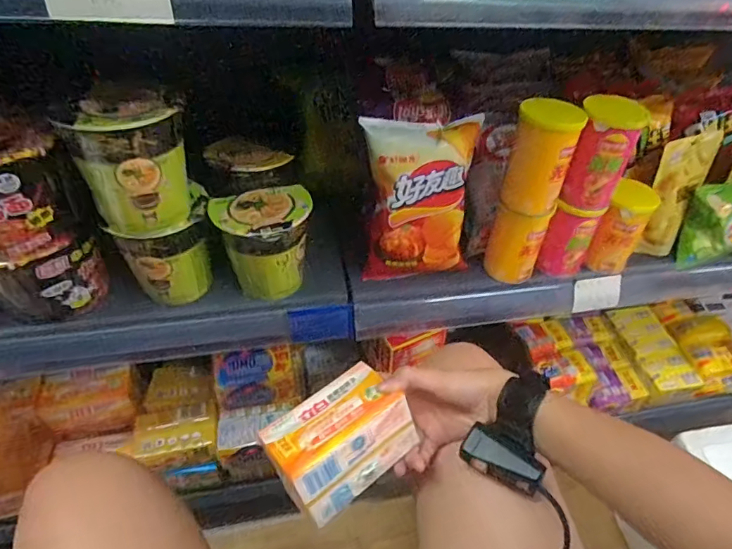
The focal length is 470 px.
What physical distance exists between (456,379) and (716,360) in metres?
0.747

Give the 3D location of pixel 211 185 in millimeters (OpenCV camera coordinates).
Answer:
(-176, -103, 560)

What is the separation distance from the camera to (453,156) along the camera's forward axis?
52.4cm

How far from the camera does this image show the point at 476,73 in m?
0.699

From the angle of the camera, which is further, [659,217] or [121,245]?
[659,217]

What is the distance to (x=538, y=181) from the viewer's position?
1.704 feet

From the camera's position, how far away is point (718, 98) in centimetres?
74.4

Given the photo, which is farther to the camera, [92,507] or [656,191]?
[656,191]

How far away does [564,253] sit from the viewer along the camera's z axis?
0.604m

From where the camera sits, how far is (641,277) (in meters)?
1.064

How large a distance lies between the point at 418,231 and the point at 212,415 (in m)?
0.407

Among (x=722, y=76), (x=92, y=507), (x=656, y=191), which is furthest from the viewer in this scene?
(x=722, y=76)

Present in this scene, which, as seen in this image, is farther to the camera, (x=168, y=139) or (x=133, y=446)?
(x=133, y=446)

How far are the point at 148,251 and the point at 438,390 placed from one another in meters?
0.330

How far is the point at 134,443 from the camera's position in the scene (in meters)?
0.665

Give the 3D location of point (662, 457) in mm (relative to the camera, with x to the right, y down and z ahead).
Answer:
(220, 135, 337)

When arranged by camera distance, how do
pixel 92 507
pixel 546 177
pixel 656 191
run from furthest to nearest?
1. pixel 656 191
2. pixel 546 177
3. pixel 92 507

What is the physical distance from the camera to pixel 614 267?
634mm

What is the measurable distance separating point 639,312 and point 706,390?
0.600 ft

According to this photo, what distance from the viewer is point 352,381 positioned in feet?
1.457

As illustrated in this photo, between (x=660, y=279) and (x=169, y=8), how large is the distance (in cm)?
109.7

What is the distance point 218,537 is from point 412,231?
61.1 centimetres

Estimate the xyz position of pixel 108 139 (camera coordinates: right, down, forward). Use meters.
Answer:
(-0.211, -0.111, 0.407)
